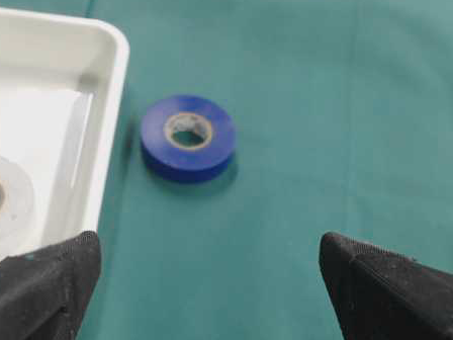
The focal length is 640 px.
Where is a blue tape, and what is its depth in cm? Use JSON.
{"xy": [183, 163], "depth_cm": 47.7}
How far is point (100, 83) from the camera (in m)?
0.525
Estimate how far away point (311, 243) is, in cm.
47.5
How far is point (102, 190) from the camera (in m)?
0.433
